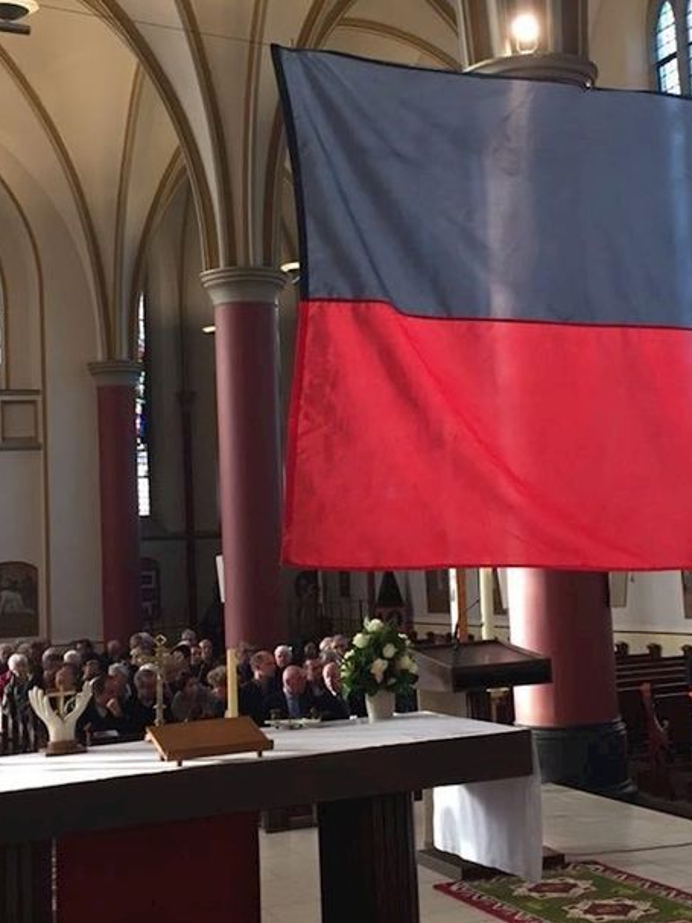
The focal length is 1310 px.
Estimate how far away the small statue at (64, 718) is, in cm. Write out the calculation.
Endpoints: (61, 689), (61, 755)
Physical size ~ 26.1 cm
Size in the image = 755 - 689 = 66 px
Distance = focal length * physical size / size in the image = 1310 * 26.1 / 66 = 518.0 cm
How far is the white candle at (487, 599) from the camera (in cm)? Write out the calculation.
Endpoints: (486, 567), (490, 640)
Physical size ~ 35.3 cm
Size in the image = sqrt((490 - 486)**2 + (640 - 567)**2) = 73 px
Distance = focal length * physical size / size in the image = 1310 * 35.3 / 73 = 633.5 cm
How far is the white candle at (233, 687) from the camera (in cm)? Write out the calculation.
Endpoints: (232, 647), (232, 718)
Physical size ~ 28.8 cm
Size in the image = 718 - 647 = 71 px
Distance = focal length * physical size / size in the image = 1310 * 28.8 / 71 = 531.4 cm
